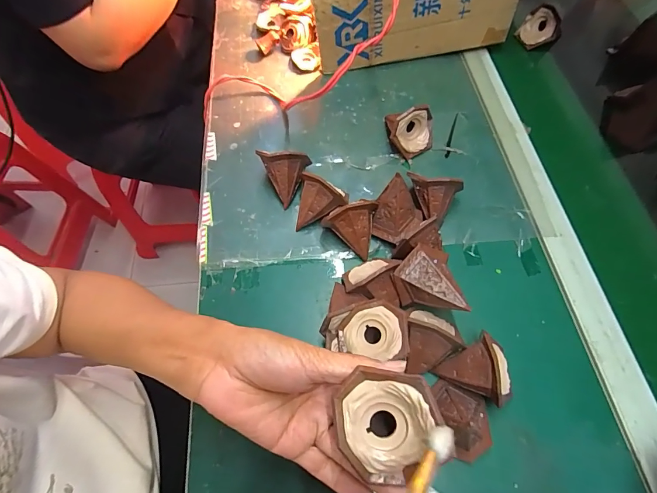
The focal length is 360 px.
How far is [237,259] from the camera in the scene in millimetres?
421

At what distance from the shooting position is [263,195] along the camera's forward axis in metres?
0.462

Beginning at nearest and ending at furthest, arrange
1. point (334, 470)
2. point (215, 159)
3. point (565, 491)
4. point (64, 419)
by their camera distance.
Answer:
point (334, 470) < point (565, 491) < point (64, 419) < point (215, 159)

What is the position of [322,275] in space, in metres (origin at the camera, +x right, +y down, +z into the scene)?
(-0.007, 0.033, 0.411)

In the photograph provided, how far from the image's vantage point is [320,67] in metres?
0.567

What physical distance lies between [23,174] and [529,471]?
1.452 metres

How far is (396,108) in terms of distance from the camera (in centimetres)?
52.6

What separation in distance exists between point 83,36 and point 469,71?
1.874 feet

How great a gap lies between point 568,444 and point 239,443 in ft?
0.999

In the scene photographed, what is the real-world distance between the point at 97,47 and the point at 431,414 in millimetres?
637

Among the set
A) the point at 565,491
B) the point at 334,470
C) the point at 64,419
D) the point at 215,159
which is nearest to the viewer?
the point at 334,470

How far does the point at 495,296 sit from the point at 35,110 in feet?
2.636

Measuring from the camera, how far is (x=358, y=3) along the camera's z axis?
0.493 metres

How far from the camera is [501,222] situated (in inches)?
17.43

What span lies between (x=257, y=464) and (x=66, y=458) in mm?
182

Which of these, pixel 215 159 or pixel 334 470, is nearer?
pixel 334 470

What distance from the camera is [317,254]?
42.6cm

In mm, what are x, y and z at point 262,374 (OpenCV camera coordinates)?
(-41, 80, 225)

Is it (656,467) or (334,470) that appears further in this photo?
(656,467)

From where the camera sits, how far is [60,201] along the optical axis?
1.324 metres

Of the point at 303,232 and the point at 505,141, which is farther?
the point at 505,141

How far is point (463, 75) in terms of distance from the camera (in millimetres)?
570

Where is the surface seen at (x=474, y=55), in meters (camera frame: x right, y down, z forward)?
(0.235, -0.306, 0.582)
